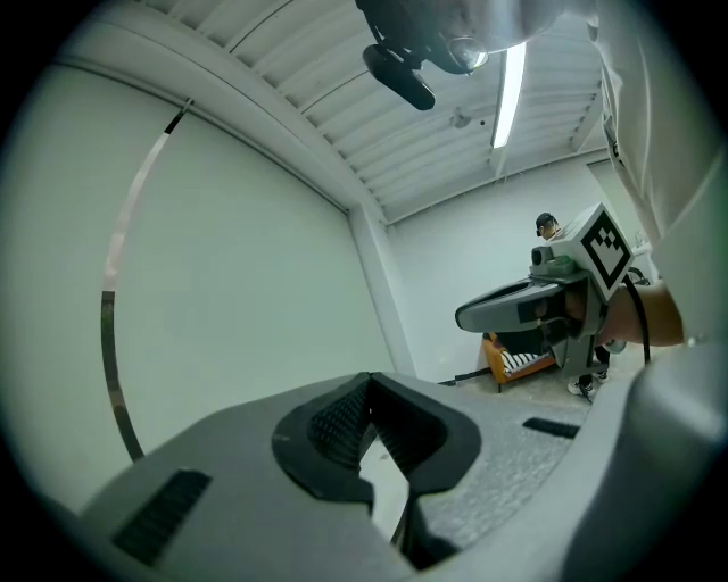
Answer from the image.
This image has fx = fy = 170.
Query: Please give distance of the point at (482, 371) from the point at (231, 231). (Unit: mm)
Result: That's roughly 3253 millimetres.
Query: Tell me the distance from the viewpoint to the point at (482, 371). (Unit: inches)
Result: 86.0 inches.
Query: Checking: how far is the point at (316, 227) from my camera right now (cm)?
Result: It's roughly 135.5 centimetres from the lens.
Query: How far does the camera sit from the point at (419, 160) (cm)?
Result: 188.9 centimetres from the camera.
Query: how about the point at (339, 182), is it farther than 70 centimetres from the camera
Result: yes
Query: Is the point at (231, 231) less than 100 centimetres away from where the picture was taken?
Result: yes
